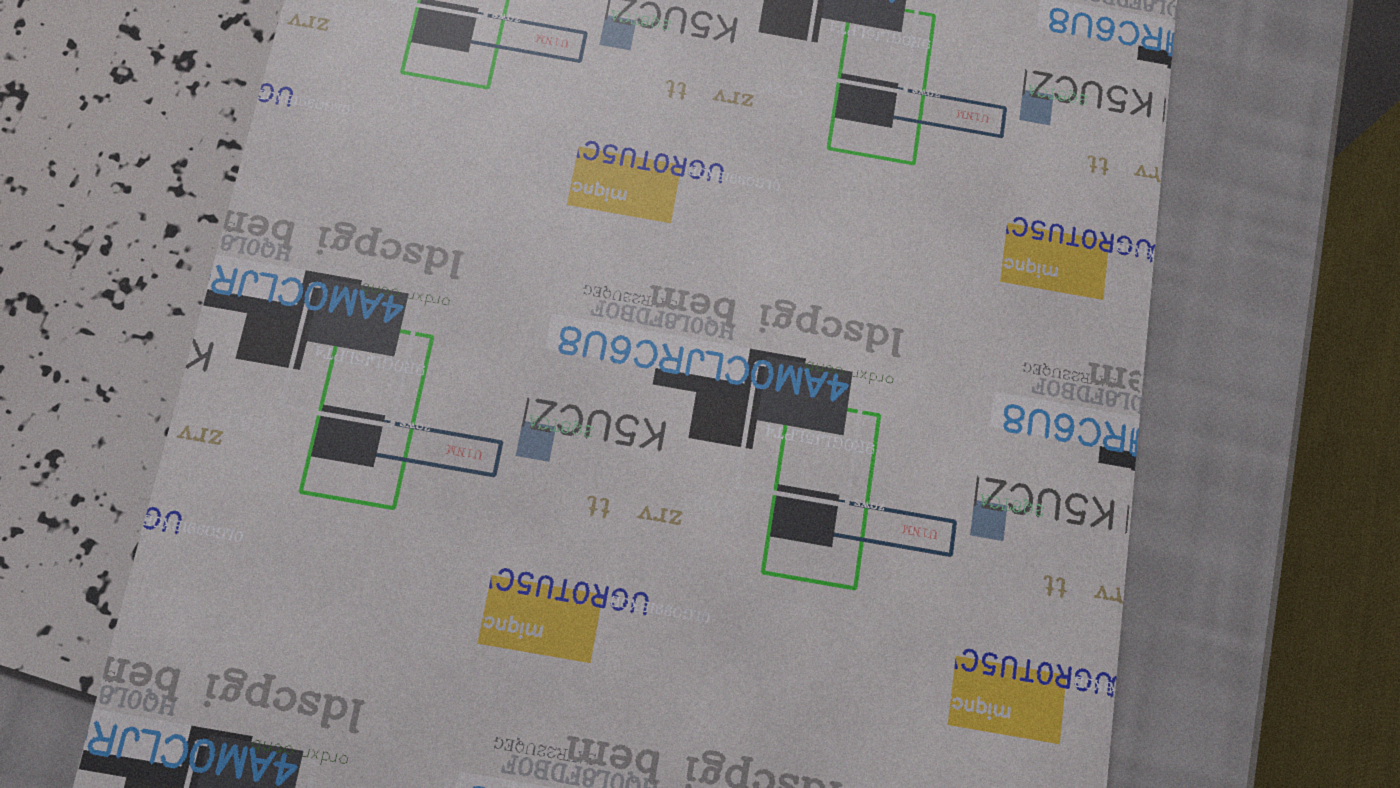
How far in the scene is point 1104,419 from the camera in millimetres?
245

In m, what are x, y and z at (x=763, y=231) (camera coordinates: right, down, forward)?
(0.011, -0.027, 0.250)

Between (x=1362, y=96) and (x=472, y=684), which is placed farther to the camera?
(x=1362, y=96)

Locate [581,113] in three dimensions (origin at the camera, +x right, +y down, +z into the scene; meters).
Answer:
(-0.020, -0.047, 0.254)

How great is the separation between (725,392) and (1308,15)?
0.14 metres

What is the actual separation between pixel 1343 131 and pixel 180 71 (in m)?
1.09

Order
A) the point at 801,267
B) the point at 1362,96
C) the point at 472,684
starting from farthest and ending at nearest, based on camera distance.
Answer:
the point at 1362,96 > the point at 801,267 > the point at 472,684

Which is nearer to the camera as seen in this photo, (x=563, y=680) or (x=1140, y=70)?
(x=563, y=680)

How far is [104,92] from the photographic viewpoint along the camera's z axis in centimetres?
26.8

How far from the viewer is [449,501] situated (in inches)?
9.26

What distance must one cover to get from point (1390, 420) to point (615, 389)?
0.70m

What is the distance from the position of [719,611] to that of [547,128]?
0.09m

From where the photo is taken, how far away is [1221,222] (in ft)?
0.91

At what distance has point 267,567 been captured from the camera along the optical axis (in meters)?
0.23

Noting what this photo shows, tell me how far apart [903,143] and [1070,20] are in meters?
0.04

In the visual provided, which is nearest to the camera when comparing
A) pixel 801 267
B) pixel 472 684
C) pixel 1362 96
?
pixel 472 684

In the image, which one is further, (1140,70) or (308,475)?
(1140,70)

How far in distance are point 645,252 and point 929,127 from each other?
5.4 centimetres

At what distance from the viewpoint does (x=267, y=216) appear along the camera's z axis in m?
0.24

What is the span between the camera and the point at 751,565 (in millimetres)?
235

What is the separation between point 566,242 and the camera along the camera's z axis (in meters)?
0.25

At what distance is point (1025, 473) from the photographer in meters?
0.24

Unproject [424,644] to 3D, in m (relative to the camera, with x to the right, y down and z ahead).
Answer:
(-0.042, 0.038, 0.229)
